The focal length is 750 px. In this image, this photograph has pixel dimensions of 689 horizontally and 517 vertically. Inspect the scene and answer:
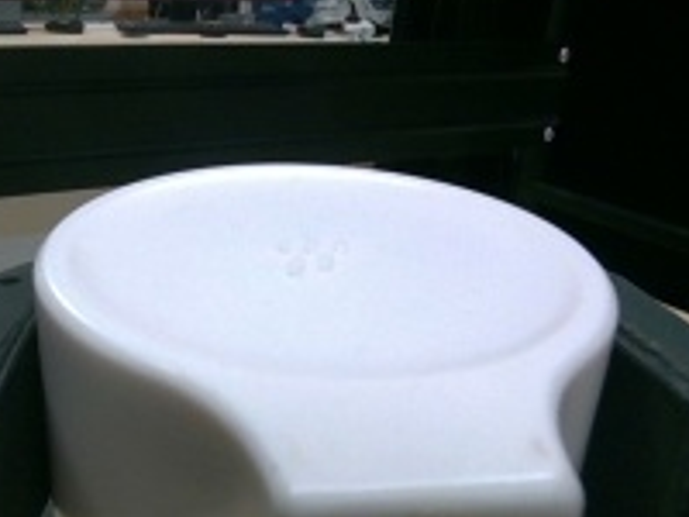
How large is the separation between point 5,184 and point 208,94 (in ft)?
0.31

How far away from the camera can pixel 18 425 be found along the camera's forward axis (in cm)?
7.4

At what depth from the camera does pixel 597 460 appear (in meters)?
0.09

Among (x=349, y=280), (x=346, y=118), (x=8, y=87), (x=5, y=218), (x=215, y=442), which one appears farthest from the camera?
(x=5, y=218)

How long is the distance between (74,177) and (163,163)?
40mm

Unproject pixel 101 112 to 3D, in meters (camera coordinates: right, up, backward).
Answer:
(-0.099, 0.060, -0.293)

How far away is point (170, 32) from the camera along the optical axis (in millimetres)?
1784

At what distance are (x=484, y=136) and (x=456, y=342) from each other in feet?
1.20

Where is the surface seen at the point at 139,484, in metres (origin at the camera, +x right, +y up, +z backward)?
(-0.019, -0.021, -0.066)

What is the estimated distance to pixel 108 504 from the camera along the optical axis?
70 millimetres

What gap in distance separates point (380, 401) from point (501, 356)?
1.4cm

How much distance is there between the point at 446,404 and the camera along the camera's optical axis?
63 mm

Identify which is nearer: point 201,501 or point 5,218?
point 201,501

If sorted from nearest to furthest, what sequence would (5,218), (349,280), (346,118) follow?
(349,280), (346,118), (5,218)

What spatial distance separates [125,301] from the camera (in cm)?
7.0

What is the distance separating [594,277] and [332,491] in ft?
0.15

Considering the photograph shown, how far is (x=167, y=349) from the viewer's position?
0.208 feet

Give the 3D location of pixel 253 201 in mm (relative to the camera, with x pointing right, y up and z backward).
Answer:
(-12, 8, -98)

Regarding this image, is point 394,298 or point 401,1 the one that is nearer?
point 394,298

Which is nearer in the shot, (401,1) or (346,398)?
(346,398)

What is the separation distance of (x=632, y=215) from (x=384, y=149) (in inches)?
5.37

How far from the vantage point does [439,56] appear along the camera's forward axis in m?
0.39

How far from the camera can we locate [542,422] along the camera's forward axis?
0.06 meters
